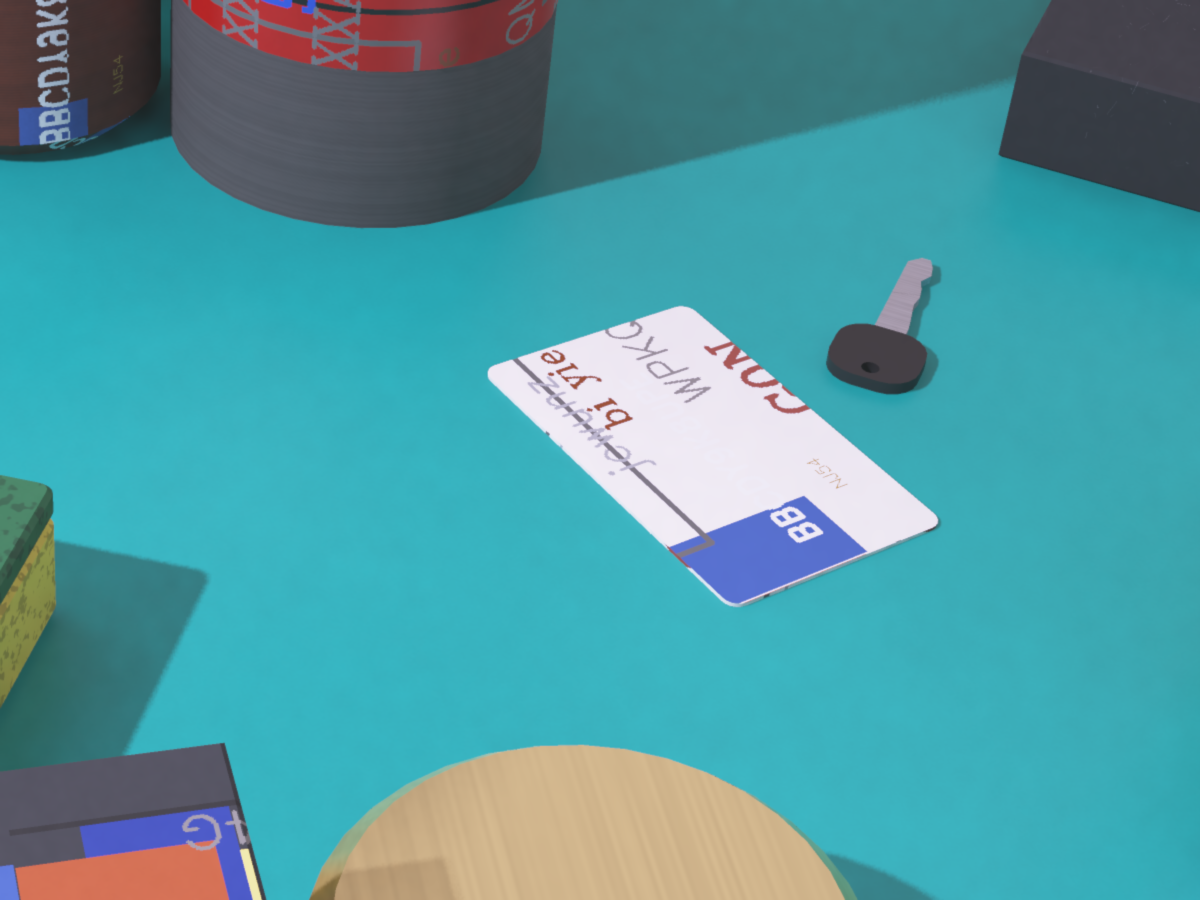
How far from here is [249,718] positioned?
0.454 m

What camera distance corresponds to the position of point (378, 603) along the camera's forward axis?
48.2 centimetres

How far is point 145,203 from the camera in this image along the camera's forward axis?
22.89 inches

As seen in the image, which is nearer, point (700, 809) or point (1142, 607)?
point (700, 809)

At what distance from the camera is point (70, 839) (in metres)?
0.338

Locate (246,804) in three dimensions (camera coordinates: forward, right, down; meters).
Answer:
(0.438, -0.060, 0.060)

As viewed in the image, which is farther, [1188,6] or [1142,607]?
[1188,6]

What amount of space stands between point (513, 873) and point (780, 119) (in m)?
0.301

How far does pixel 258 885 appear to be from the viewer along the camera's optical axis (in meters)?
0.335

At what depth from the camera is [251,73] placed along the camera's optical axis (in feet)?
1.855

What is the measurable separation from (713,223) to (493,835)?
241mm

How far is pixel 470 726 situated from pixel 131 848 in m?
0.127

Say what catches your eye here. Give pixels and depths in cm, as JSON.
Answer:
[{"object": "card", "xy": [712, 454], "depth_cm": 52.8}]

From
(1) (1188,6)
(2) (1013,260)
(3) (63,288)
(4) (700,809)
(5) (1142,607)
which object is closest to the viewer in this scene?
(4) (700,809)

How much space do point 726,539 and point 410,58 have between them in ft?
0.431

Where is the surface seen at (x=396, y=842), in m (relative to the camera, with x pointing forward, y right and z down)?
(0.387, -0.030, 0.058)

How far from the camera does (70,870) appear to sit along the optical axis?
1.094 ft

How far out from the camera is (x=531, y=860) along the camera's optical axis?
15.23 inches
